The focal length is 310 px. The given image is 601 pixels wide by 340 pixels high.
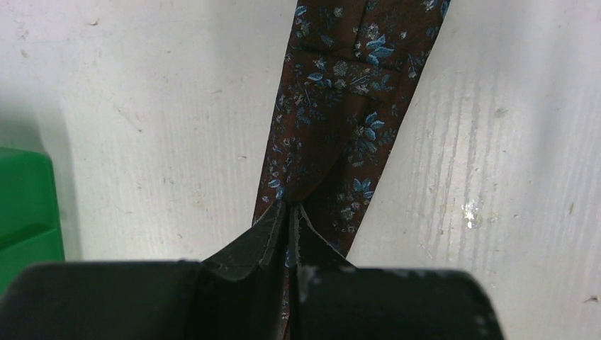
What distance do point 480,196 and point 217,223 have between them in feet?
0.487

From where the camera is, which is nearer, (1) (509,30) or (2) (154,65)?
(1) (509,30)

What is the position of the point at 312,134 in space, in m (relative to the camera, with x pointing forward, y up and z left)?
(0.150, 0.019, -0.007)

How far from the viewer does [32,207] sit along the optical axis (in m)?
0.199

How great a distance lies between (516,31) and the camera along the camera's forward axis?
131 millimetres

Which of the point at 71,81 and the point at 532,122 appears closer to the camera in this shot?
the point at 532,122

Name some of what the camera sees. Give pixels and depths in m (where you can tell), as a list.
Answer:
- green bin (21, 205): 0.191 m
- brown tie (340, 106)

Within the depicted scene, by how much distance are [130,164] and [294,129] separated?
4.56 inches

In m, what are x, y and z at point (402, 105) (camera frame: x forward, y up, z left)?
(0.142, 0.032, -0.048)

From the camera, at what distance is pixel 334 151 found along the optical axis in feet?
0.497

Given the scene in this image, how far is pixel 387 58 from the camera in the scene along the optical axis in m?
0.137

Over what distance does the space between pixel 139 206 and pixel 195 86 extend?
0.090 metres

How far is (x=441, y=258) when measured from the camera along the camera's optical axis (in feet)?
0.539

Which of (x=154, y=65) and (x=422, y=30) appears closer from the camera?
(x=422, y=30)

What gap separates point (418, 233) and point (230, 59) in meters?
0.137

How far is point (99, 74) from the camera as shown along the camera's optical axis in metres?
0.184

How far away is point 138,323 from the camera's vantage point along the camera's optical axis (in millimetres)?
30

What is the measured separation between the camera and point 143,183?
0.645ft
